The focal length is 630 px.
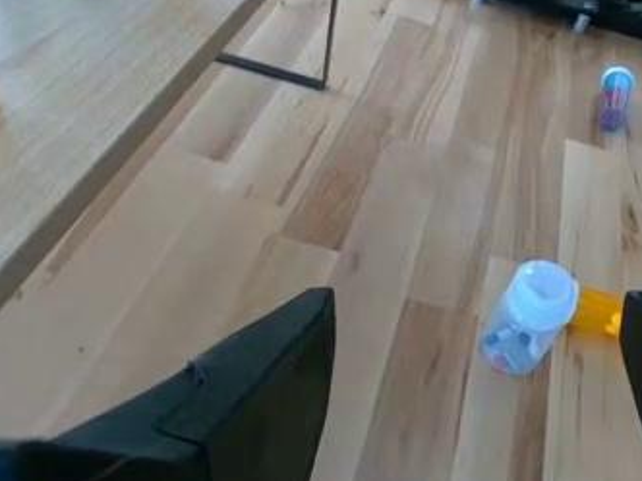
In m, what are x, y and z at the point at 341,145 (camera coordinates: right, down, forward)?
(0.015, -0.067, 0.444)

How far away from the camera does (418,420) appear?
0.31 metres

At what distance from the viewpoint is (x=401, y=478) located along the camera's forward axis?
0.29m

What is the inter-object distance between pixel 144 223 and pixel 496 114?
0.895 ft

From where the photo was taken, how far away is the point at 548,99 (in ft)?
1.65

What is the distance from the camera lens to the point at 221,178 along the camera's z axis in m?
0.41

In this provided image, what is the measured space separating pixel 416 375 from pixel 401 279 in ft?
0.21

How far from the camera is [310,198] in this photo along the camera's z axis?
1.342 ft

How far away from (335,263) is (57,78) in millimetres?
187

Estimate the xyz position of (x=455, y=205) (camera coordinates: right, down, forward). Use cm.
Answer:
(9.0, -2.3, 41.3)

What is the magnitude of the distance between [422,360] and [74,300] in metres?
0.18

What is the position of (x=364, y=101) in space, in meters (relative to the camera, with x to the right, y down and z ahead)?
(0.034, -0.107, 0.478)

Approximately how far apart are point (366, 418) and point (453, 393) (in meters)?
0.05

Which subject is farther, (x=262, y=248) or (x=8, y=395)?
(x=262, y=248)

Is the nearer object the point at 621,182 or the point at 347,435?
the point at 347,435

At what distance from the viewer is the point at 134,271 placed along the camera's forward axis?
363 millimetres

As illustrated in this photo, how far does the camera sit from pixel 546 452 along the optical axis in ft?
1.00

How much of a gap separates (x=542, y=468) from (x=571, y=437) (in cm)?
2.5

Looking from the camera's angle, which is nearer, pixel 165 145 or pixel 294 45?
pixel 165 145

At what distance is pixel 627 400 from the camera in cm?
32.4

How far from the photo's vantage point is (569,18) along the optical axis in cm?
58.6

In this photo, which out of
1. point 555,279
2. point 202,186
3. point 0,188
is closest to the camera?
point 0,188

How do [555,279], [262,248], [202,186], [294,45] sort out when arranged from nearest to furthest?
[555,279] → [262,248] → [202,186] → [294,45]
